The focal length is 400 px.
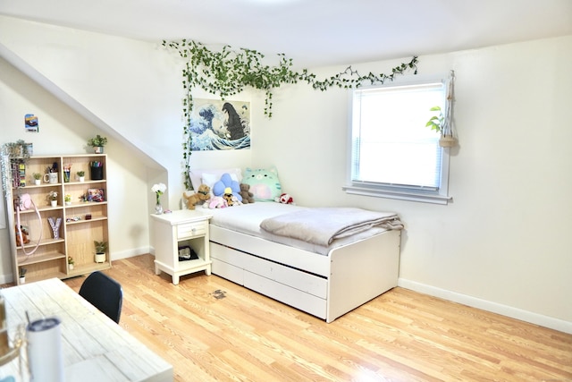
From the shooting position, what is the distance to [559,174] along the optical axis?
286 centimetres

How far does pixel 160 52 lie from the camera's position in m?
3.96

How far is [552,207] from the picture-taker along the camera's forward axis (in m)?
2.90

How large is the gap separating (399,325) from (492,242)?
39.4 inches

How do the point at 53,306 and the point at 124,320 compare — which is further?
the point at 124,320

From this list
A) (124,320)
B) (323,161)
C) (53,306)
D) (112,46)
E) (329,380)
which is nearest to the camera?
(53,306)

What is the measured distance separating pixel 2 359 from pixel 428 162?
3.23m

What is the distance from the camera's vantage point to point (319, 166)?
4312 mm

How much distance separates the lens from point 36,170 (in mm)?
3709

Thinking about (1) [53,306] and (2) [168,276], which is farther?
(2) [168,276]

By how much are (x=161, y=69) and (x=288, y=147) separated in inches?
61.4

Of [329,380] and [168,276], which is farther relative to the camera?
[168,276]

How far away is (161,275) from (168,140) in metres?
1.37

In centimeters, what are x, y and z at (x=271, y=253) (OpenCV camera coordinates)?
(-12, 53, 340)

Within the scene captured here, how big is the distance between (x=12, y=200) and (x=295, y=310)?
2595 mm

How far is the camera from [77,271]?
12.8 feet

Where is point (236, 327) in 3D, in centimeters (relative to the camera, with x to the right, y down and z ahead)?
(-36, 99, 293)

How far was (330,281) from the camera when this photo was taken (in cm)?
298

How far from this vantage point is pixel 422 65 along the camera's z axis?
345cm

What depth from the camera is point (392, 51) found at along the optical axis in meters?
3.36

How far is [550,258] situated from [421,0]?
2.05 metres

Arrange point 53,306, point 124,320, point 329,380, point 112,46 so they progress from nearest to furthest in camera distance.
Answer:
point 53,306, point 329,380, point 124,320, point 112,46

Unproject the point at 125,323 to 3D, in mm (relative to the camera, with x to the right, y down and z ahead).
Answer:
(-1178, 972, 2971)
